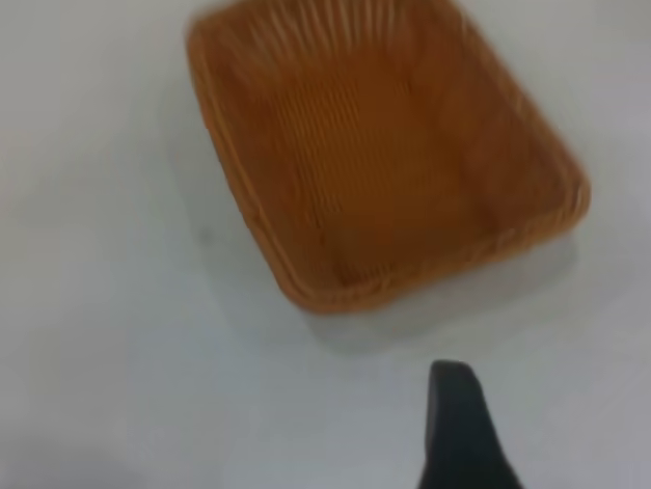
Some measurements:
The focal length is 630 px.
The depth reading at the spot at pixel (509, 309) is forty-four centimetres.
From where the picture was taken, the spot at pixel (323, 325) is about forty-six centimetres away.
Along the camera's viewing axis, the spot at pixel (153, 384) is forty-five centimetres out.
